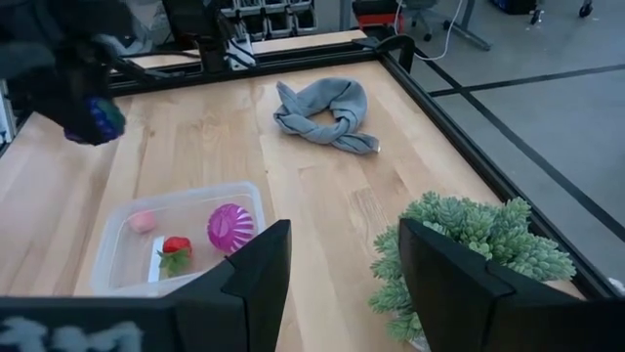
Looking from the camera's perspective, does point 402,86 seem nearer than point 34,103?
No

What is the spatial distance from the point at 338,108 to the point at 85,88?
36.0cm

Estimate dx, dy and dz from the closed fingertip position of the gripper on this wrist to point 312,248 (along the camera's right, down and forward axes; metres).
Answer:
(-0.012, 0.066, 0.271)

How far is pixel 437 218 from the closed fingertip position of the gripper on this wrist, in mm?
171

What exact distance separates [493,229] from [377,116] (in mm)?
365

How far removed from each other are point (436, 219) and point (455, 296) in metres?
0.198

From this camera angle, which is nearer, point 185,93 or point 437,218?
point 437,218

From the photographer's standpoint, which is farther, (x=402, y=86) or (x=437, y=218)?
(x=402, y=86)

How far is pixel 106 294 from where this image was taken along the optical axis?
293 millimetres

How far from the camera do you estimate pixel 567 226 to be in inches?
55.17

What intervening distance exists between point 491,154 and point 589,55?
1761 millimetres

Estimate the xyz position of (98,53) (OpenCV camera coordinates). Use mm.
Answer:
(-222, -128, 320)

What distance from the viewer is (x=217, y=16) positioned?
1.934ft

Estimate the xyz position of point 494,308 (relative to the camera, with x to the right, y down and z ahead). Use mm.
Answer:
(33, 24, 57)

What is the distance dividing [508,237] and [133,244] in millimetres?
400

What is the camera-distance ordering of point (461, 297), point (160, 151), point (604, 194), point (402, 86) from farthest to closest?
point (604, 194)
point (402, 86)
point (160, 151)
point (461, 297)

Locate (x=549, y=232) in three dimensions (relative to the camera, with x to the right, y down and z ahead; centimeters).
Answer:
(27.6, 6.4, 36.8)

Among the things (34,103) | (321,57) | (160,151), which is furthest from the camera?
(321,57)

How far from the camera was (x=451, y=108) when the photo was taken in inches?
82.12

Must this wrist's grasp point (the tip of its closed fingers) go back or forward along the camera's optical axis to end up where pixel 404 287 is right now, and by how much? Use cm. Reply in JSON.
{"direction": "forward", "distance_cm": 12.9}

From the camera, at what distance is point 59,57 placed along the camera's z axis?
27.4 cm

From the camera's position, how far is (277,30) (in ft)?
7.535

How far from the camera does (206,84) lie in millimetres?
670

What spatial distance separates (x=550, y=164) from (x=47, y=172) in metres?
2.062

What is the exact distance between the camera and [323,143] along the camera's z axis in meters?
0.513

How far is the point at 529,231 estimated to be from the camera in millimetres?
382

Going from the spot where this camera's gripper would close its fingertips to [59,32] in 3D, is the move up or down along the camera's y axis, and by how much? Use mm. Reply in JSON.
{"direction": "up", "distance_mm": 150}
